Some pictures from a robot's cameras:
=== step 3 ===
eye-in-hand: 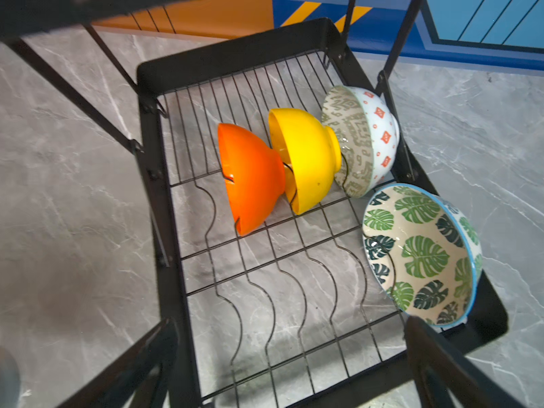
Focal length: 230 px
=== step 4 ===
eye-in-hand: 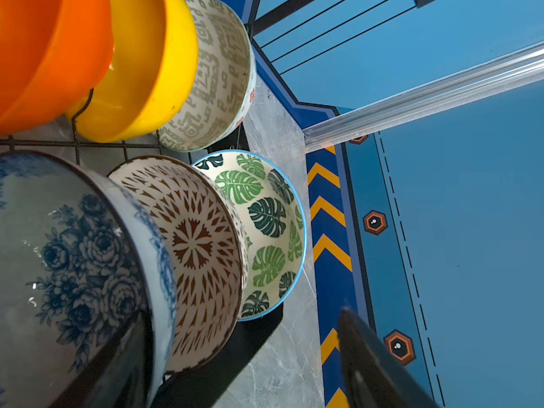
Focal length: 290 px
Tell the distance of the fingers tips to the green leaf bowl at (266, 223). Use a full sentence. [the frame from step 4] Measured at the fingertips, my distance to the green leaf bowl at (266, 223) is 16.8 cm.
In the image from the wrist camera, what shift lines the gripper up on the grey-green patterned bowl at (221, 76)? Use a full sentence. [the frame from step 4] Before approaching the grey-green patterned bowl at (221, 76), the arm must first move 2.6 cm left and 3.4 cm up.
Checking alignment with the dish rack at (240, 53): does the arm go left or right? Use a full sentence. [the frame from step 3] To line up with the dish rack at (240, 53), the gripper must shift left.
